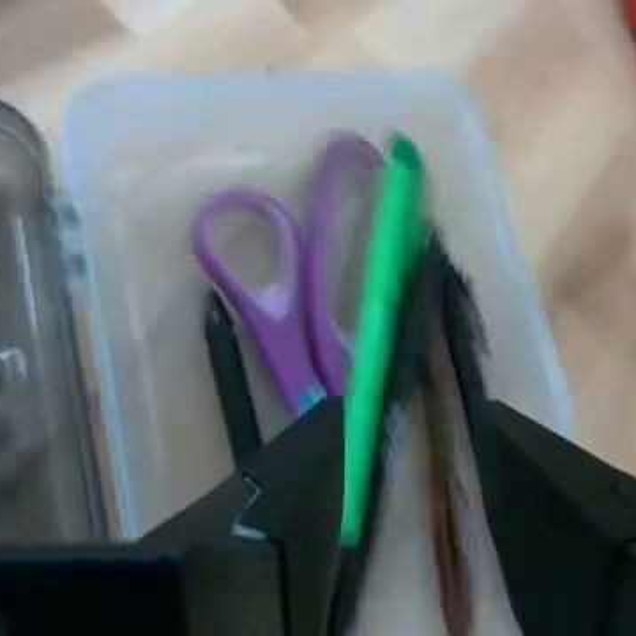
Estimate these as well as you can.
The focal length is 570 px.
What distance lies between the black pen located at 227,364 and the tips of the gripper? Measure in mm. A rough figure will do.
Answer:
The black pen located at 227,364 is 82mm away.
